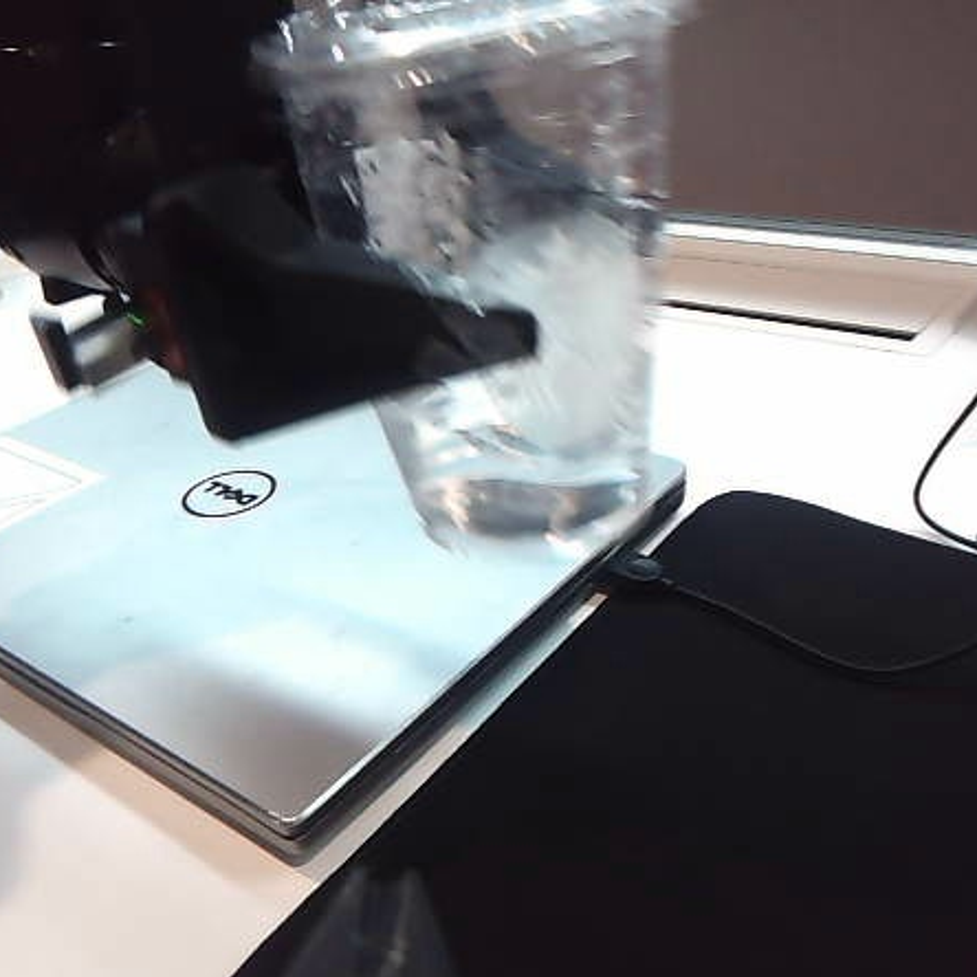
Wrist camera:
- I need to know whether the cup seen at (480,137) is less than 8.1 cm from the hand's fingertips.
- No
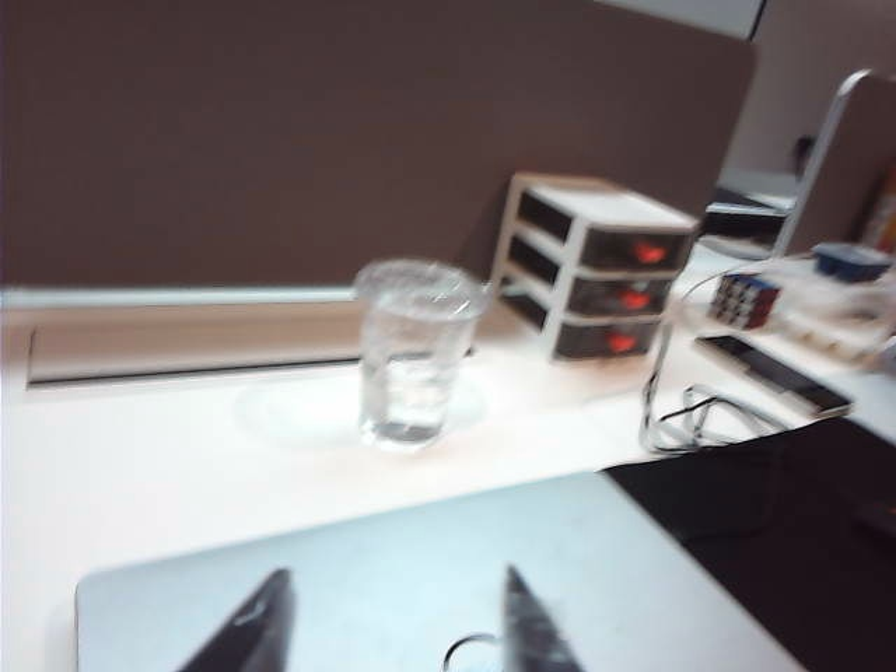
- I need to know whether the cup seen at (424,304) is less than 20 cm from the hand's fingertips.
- No
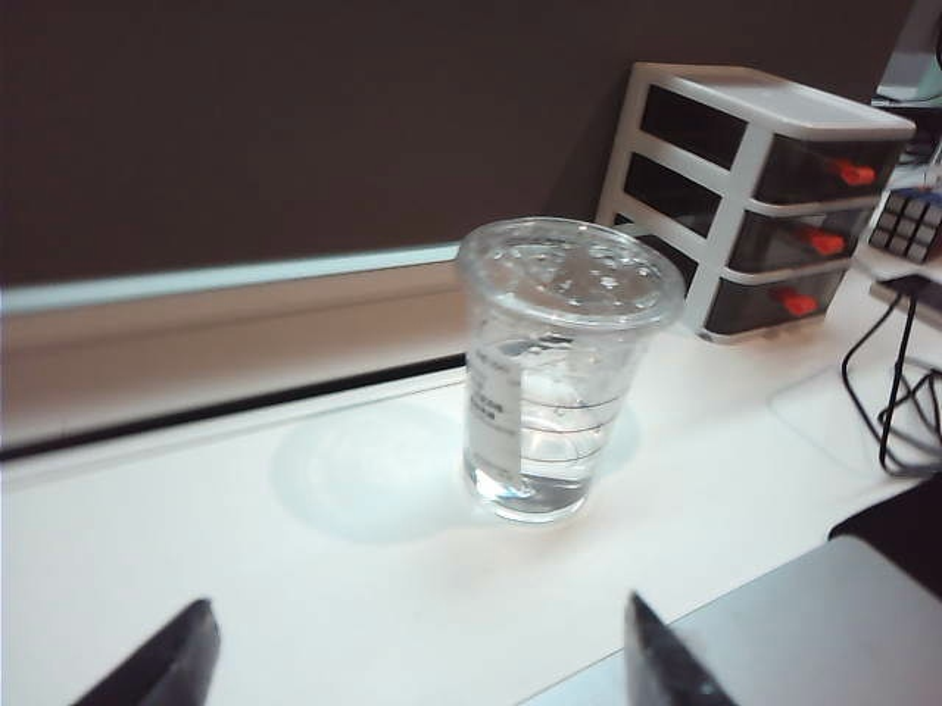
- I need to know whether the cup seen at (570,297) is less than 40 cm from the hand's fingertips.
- Yes
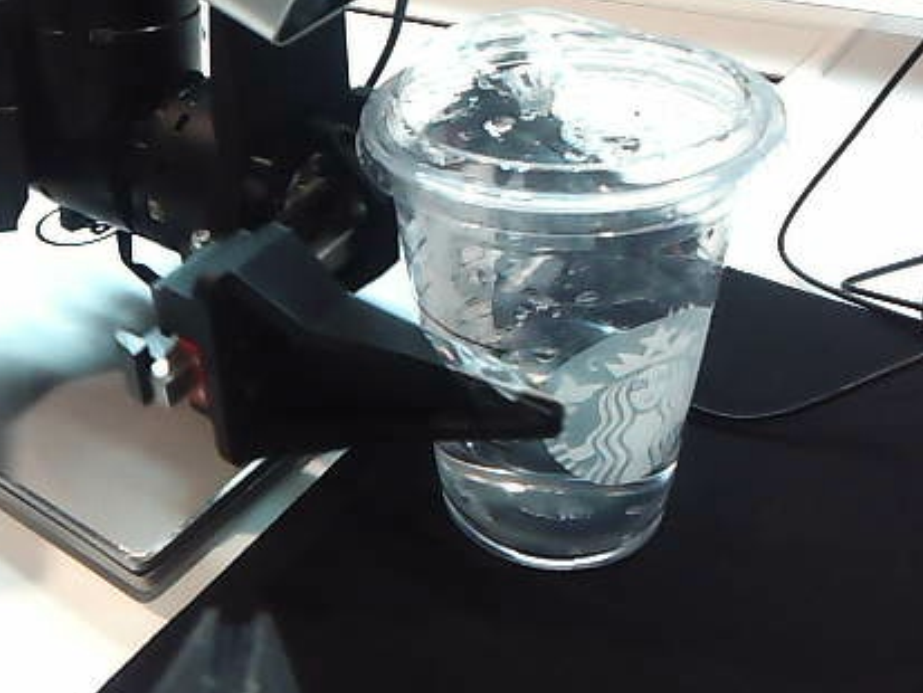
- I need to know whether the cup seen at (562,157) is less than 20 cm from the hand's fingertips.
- Yes
